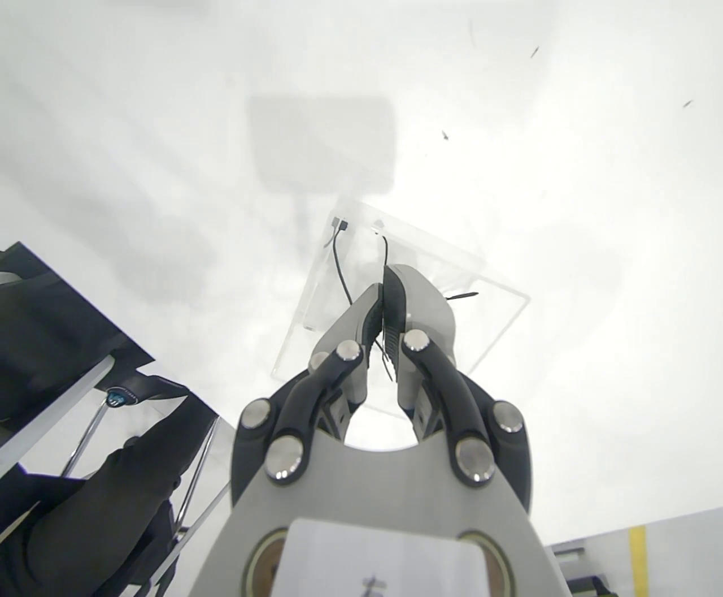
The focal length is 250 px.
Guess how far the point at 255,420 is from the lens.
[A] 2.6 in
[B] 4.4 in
A

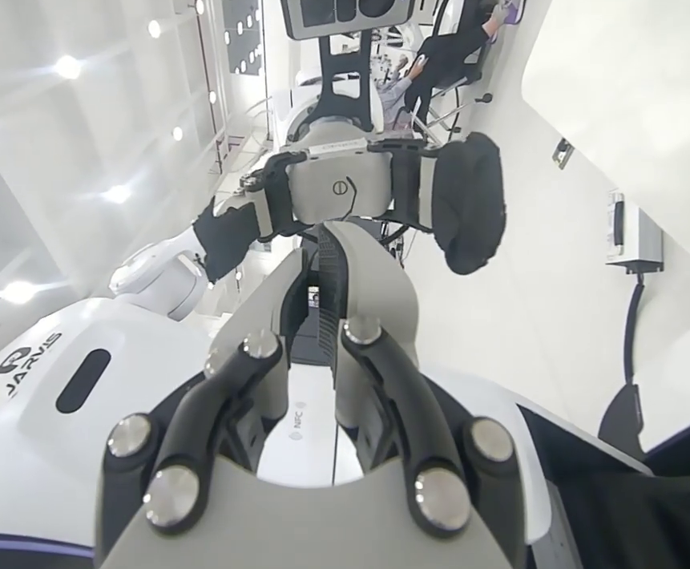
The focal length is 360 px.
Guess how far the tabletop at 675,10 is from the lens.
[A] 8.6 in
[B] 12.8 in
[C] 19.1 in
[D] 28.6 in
B

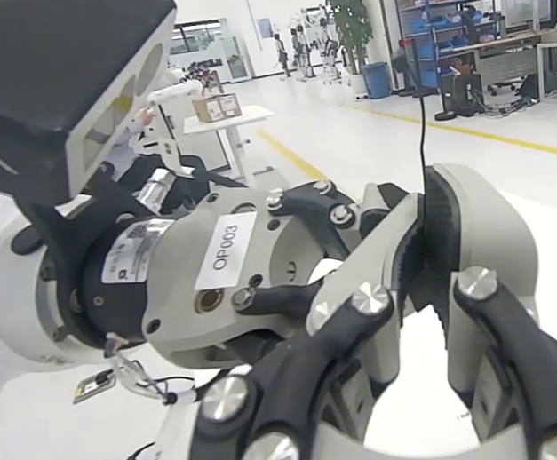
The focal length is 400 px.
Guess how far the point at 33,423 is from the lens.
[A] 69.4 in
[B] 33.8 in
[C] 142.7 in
A

